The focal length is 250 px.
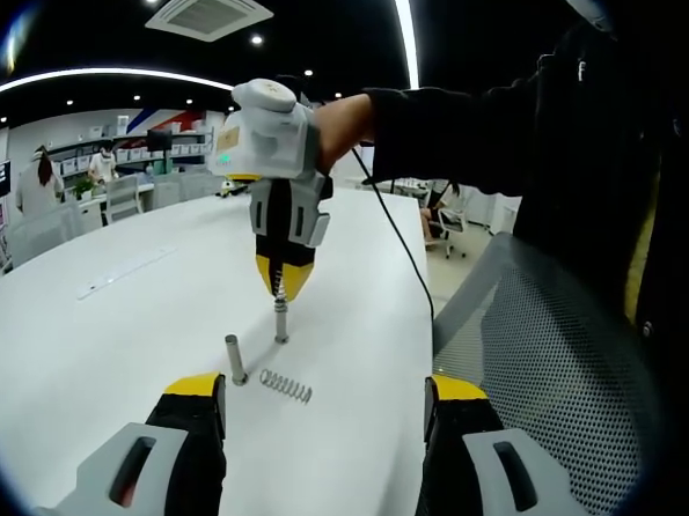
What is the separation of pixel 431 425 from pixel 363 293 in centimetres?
33.0

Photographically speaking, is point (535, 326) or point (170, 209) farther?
point (170, 209)

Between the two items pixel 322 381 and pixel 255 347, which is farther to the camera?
pixel 255 347

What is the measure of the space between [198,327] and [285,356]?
12.9cm

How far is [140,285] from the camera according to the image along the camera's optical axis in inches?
13.27

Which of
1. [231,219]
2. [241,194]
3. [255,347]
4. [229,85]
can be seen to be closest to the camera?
[255,347]

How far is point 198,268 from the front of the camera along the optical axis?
42.8cm

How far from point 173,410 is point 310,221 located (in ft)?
0.58

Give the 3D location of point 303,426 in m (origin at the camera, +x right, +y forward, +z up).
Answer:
(-0.034, 0.176, -0.147)

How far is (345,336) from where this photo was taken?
30.3 cm

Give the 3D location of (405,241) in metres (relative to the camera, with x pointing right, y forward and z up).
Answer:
(0.185, 0.723, 0.051)

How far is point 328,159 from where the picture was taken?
20.3cm

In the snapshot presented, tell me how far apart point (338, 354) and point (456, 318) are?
0.17m

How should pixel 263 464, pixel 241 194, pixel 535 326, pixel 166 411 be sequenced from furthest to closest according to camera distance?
1. pixel 241 194
2. pixel 535 326
3. pixel 263 464
4. pixel 166 411

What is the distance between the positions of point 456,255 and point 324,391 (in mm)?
3207

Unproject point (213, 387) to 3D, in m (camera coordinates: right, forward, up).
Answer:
(-0.054, 0.081, -0.054)

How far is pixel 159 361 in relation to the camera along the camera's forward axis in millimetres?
203

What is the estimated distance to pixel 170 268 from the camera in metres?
0.41

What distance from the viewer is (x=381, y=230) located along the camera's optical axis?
2.616 ft

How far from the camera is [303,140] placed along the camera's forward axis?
0.17 metres

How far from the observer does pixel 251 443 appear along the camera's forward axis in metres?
0.15

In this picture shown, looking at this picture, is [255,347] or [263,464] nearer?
[263,464]

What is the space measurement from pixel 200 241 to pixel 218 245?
71mm
